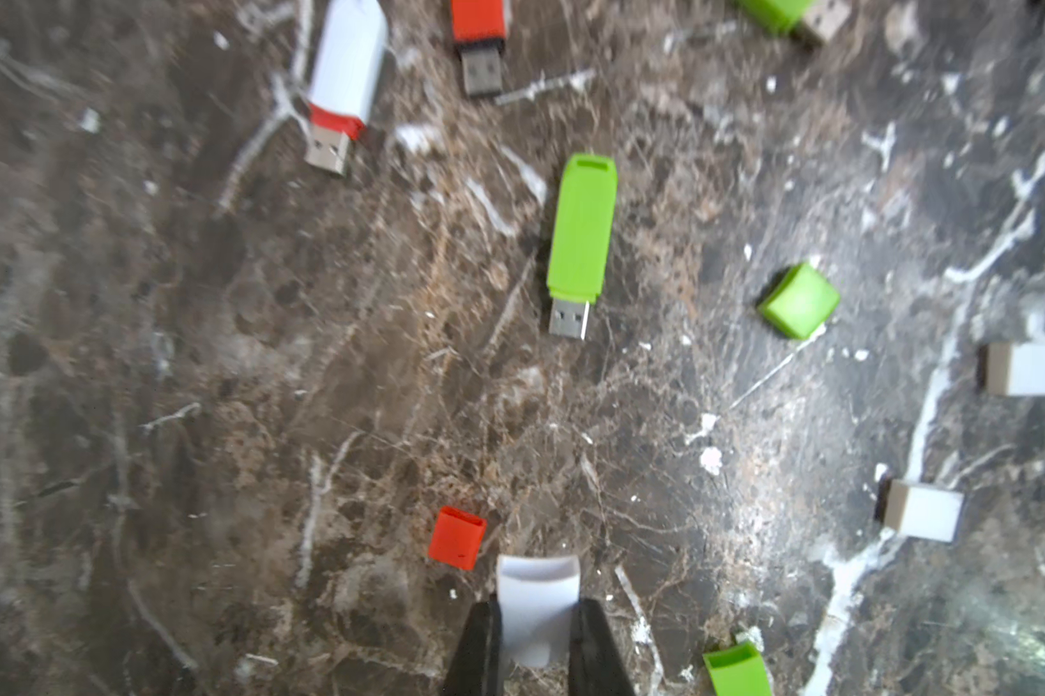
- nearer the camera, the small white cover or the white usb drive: the small white cover
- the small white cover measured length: 1 in
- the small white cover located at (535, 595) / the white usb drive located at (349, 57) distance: 6 in
